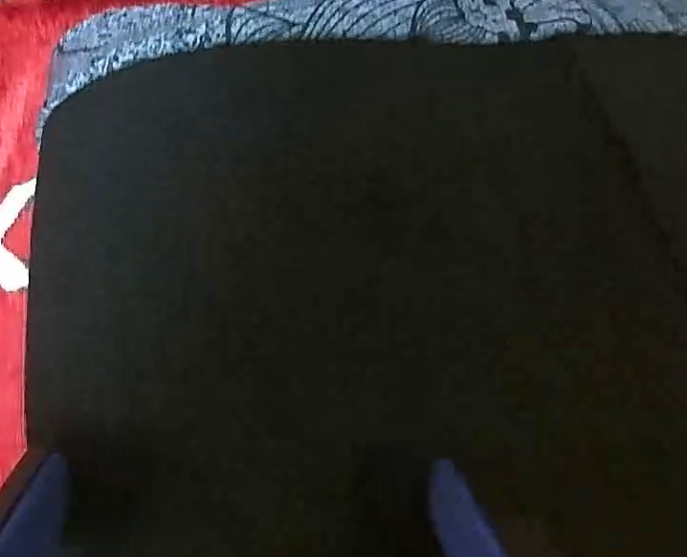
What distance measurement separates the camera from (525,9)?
0.584ft

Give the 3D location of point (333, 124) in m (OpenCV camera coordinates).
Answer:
(-0.002, -0.038, 0.144)

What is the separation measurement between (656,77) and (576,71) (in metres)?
0.031

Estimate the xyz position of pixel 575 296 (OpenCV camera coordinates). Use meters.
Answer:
(0.057, 0.004, 0.136)

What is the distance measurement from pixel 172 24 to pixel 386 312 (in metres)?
0.099

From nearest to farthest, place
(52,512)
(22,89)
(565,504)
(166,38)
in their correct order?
(52,512)
(565,504)
(166,38)
(22,89)

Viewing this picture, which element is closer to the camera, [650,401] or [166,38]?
[650,401]

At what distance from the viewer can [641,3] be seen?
0.180 meters

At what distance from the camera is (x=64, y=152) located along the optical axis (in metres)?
0.140

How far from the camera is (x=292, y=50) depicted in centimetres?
15.1

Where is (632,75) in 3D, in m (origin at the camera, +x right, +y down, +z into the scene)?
(0.096, -0.065, 0.168)

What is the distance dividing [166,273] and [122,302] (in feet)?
0.039

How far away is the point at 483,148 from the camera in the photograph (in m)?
0.149

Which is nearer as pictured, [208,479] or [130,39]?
[208,479]

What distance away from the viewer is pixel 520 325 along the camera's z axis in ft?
0.432

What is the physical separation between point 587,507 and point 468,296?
5.5 centimetres

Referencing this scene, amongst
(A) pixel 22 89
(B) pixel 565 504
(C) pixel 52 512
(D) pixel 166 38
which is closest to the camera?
(C) pixel 52 512

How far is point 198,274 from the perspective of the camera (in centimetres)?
12.6

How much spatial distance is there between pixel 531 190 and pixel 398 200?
0.037 metres

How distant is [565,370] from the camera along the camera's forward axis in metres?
0.128

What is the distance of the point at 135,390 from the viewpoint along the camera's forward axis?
0.117 meters

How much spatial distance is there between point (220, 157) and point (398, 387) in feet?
0.220

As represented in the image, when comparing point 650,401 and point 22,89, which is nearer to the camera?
point 650,401
